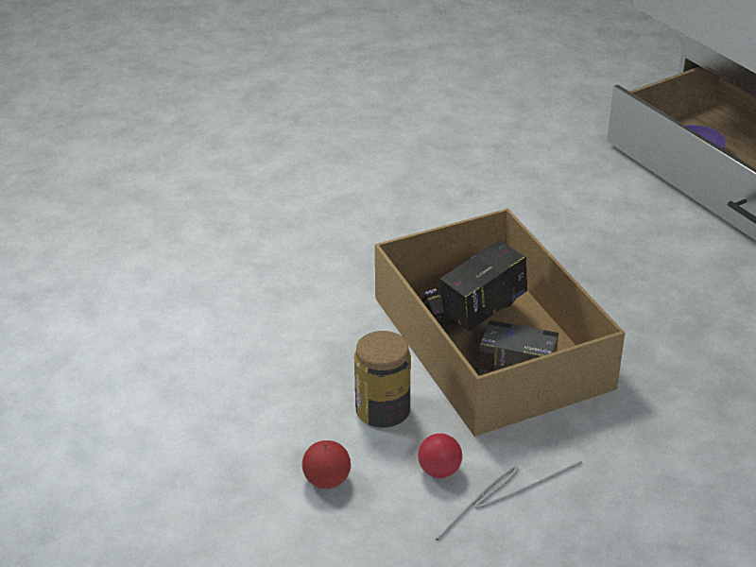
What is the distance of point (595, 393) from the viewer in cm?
200.5

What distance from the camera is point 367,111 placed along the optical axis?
107.97 inches

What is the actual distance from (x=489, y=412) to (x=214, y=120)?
1.104m

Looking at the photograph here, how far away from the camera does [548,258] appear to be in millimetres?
2115

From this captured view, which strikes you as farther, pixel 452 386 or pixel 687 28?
pixel 687 28

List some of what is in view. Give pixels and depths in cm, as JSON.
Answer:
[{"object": "ball", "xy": [439, 455], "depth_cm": 183.0}]

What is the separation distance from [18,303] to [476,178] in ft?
3.041

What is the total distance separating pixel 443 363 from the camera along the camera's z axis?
198.2 cm

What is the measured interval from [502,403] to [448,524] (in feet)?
0.733

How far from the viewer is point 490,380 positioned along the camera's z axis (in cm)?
188.1

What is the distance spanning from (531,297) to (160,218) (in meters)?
0.741

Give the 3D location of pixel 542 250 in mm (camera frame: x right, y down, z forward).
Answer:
(281, -56, 2128)

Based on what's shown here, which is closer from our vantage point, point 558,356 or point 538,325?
point 558,356

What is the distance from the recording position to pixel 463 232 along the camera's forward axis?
2.206 meters

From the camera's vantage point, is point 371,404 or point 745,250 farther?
point 745,250

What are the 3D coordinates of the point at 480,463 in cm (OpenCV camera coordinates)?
(15.6, 27.3, 189.5)

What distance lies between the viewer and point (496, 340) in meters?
2.006

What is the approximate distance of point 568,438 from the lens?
193.6 centimetres
